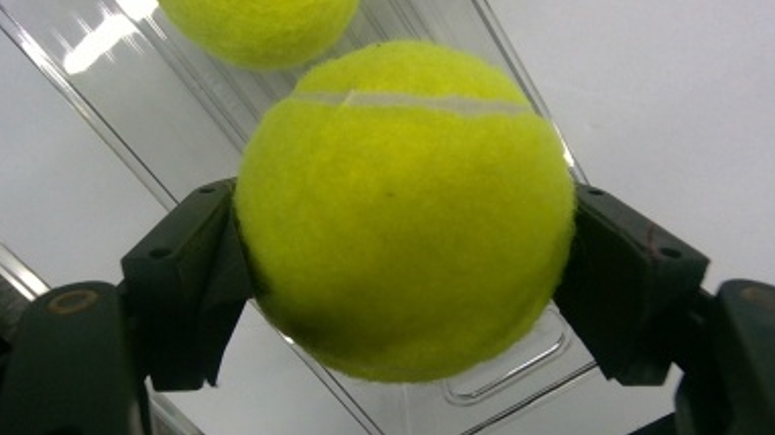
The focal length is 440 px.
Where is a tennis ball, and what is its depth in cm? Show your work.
Pixel: (267, 29)
Endpoints: (180, 30), (342, 30)
Size in the image = 342 - 180 = 162 px
True size ≈ 4.7 cm
Depth = focal length * true size / size in the image = 440 * 4.7 / 162 = 12.8 cm
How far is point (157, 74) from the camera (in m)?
0.18
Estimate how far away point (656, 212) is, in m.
0.20
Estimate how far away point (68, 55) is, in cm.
17.4
